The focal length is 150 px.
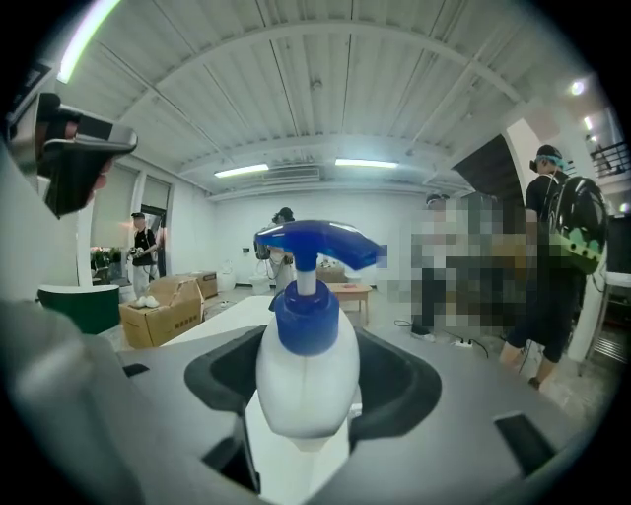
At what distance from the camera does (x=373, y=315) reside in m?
2.066

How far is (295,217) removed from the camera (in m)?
3.600

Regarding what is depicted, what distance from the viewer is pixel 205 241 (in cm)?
346.5

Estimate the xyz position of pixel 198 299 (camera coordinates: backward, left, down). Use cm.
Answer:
(-147.3, 136.4, 53.0)

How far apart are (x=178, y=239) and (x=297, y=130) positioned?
3253 millimetres

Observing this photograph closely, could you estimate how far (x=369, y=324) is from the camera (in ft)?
5.816

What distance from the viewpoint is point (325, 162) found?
2.719 meters

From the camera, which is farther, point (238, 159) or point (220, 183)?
point (220, 183)

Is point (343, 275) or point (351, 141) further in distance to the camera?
point (343, 275)

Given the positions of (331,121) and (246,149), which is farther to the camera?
(246,149)

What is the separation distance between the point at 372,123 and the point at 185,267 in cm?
455.3

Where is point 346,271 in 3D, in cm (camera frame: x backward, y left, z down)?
(-318.1, -71.0, 37.2)

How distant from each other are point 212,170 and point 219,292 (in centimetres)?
278.1

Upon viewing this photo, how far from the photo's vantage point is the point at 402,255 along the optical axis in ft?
11.192

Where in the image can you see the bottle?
[302, 390]

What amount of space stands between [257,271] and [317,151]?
2899 mm

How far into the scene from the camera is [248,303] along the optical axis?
1098mm

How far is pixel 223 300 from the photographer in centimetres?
264.2
